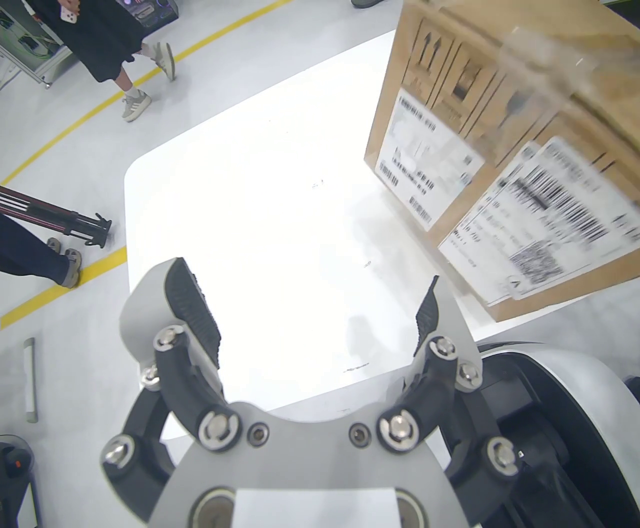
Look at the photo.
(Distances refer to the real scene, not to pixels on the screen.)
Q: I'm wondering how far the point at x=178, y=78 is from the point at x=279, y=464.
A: 218.5 centimetres
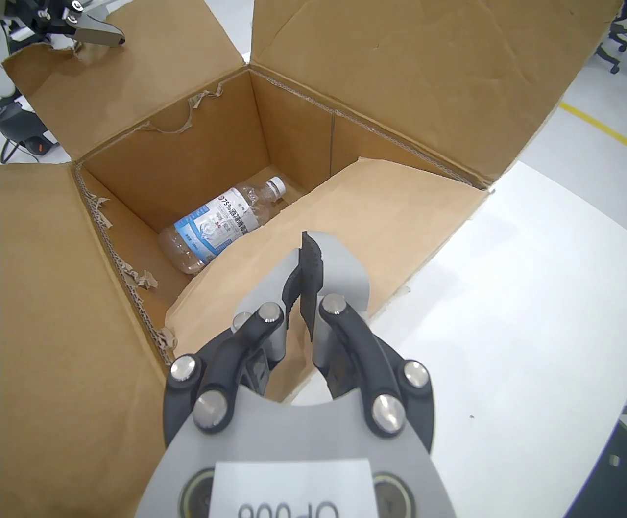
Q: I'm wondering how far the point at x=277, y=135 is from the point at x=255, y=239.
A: 21.1 centimetres
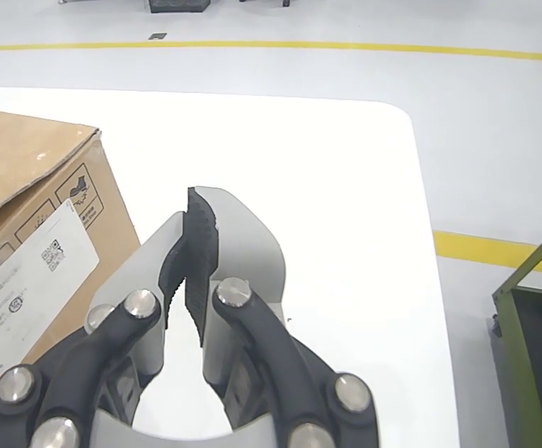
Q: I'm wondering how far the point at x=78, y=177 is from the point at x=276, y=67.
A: 188.2 centimetres
